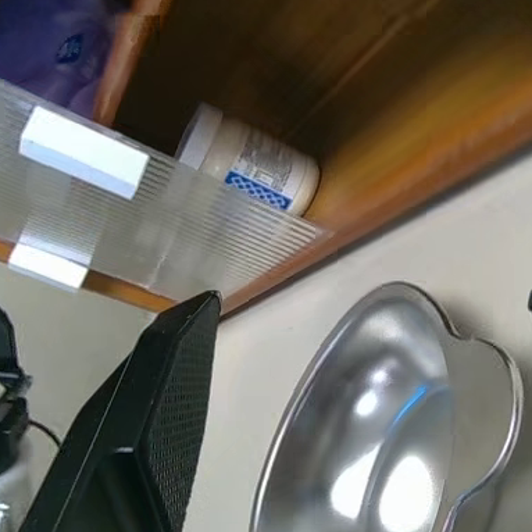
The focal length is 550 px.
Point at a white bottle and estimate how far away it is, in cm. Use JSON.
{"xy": [218, 146], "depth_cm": 37.6}
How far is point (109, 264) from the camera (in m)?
0.45
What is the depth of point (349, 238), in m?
0.34
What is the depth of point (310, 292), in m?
0.39
